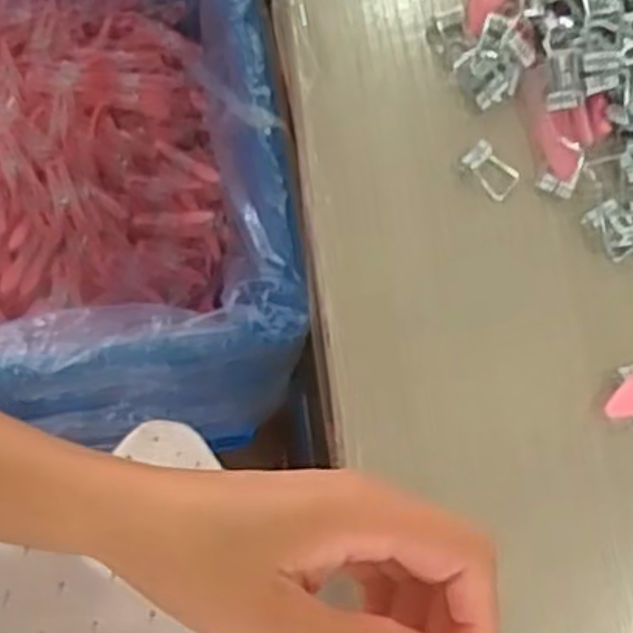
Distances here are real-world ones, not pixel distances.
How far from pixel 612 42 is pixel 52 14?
771 mm

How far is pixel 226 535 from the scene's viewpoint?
0.857ft

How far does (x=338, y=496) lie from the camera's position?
0.266 meters

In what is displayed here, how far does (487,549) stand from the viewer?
10.30 inches

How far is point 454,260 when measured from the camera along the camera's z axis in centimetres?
37.3

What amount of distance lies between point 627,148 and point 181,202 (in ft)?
1.937

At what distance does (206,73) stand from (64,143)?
15.8 cm

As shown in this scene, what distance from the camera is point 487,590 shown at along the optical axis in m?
0.260

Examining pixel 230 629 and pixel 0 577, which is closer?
pixel 230 629

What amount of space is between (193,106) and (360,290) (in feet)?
2.272

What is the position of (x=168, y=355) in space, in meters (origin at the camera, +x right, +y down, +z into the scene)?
(-0.114, 0.031, 0.699)

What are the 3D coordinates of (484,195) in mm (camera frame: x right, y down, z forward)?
(67, -48, 385)

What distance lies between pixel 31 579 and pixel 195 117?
0.719m

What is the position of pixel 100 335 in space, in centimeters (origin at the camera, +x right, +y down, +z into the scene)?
(-16.5, 1.5, 69.1)

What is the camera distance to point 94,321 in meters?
0.708

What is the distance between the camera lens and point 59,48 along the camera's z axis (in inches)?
37.89

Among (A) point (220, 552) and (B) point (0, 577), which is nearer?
(A) point (220, 552)

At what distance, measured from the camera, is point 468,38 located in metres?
0.407

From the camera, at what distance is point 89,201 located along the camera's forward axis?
864mm

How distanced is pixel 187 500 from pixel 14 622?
0.147 m
